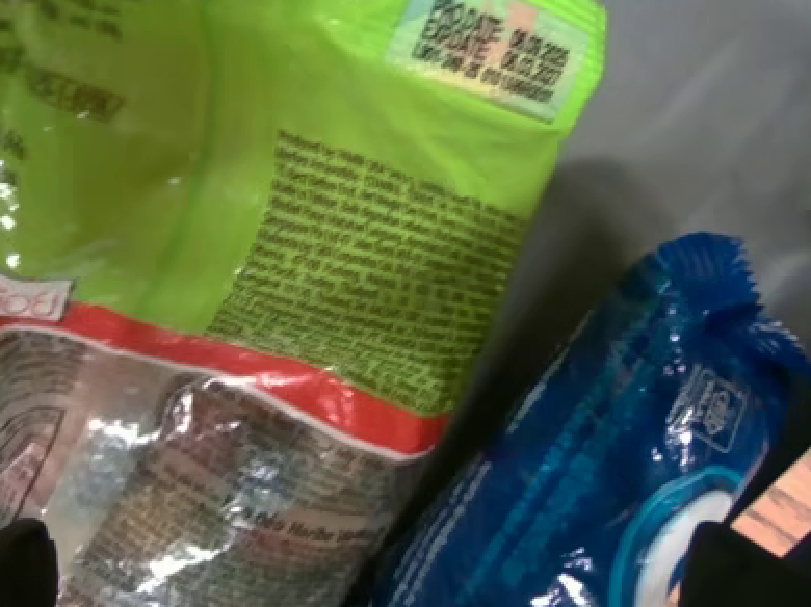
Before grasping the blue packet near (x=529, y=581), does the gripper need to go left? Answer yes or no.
no
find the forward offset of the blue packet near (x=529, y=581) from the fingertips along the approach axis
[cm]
1.4 centimetres
